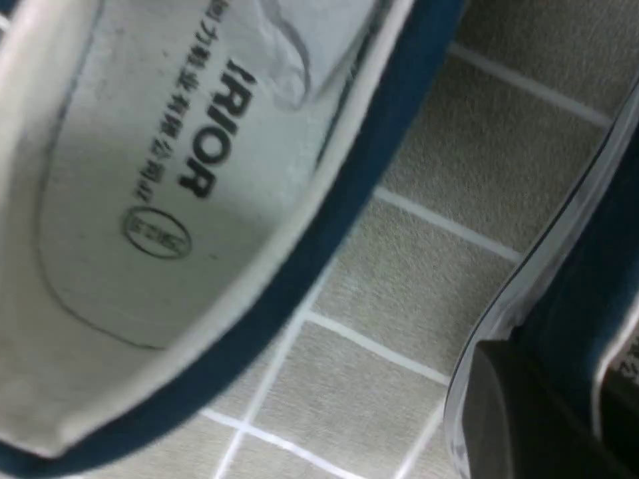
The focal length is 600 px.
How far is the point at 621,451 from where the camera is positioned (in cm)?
9.0

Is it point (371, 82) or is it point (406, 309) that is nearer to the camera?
point (371, 82)

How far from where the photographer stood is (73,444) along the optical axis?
9.2 cm

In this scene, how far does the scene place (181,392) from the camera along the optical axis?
0.096m

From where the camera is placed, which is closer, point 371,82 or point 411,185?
point 371,82

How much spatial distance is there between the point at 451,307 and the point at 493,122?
5.0cm

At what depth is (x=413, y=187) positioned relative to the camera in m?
0.160

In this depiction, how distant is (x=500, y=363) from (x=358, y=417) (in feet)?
0.240

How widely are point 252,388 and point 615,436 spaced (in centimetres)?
10.2

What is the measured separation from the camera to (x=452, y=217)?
0.161 meters

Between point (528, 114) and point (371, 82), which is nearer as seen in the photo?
point (371, 82)

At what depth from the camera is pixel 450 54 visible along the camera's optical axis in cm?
15.2

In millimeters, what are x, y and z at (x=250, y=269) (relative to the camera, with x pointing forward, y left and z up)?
(101, 12, -5)

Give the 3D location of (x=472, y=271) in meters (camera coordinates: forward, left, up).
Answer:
(0.164, -0.041, -0.009)

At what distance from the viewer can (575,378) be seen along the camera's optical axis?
0.104m

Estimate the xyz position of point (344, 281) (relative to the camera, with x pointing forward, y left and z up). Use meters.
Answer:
(0.165, -0.007, -0.012)

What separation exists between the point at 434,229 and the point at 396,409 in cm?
5.2

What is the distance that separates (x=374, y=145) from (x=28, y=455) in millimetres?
73

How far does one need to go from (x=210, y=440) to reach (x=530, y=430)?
0.358 feet

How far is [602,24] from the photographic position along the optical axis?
15.1cm

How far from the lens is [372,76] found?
0.320 ft
